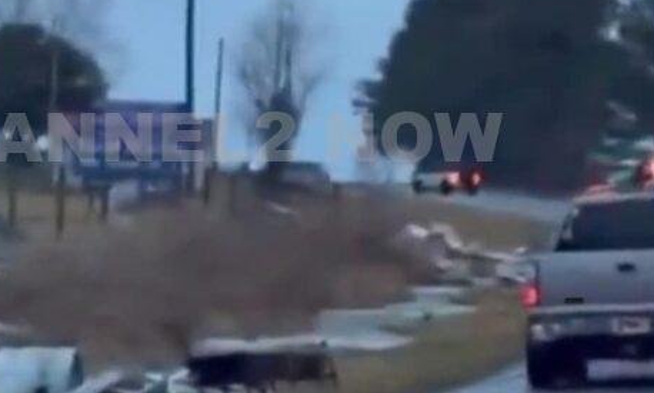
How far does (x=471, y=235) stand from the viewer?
2858 inches

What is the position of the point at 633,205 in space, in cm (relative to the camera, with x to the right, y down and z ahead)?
(288, 8, 3134)

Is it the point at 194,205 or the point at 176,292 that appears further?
the point at 194,205

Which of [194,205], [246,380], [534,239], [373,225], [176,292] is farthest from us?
[534,239]

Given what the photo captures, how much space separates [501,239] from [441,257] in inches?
541

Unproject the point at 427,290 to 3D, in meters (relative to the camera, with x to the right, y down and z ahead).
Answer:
(1.64, 1.54, 54.18)

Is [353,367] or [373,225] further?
[373,225]

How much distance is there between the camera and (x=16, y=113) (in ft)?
237

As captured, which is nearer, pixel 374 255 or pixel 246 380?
pixel 246 380

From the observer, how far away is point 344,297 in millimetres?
48710

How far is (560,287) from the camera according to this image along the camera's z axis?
99.1 feet

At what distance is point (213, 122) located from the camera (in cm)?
5727

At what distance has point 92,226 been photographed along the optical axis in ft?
138

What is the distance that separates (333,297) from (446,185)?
92.1ft

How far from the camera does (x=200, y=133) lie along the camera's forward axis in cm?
5142

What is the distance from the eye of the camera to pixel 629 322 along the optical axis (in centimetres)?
2985

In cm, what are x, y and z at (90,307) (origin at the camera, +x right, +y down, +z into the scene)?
(-260, 123, 3645)

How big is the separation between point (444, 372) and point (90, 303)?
463cm

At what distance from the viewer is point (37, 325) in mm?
35933

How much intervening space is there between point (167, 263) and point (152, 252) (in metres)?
0.32

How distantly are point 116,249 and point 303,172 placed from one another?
2971 centimetres

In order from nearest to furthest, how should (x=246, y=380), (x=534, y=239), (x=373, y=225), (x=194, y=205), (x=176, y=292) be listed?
(x=246, y=380), (x=176, y=292), (x=194, y=205), (x=373, y=225), (x=534, y=239)

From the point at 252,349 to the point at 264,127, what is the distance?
1653 inches
